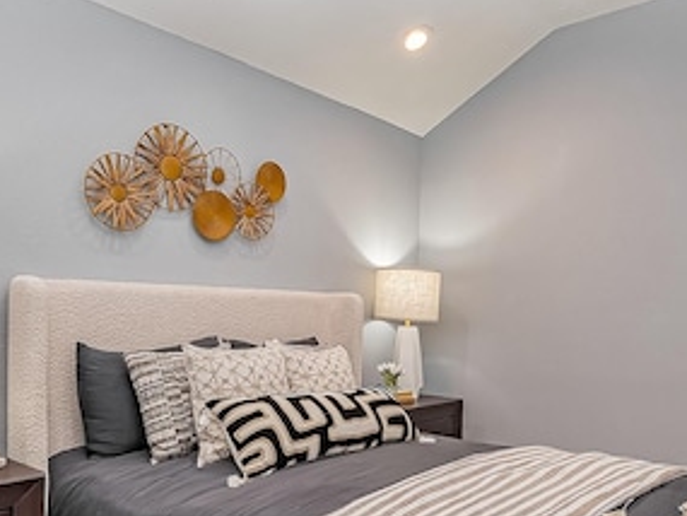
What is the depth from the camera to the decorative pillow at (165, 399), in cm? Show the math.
Edge pixels: (153, 350), (178, 457)
Actual span across the view: about 39.4 cm
Span in the image = sqrt((178 - 153)^2 + (457 - 350)^2) = 110 px
Focal length: about 680 px
Depth = focal length * actual span / span in the image = 680 * 39.4 / 110 = 243.6 cm
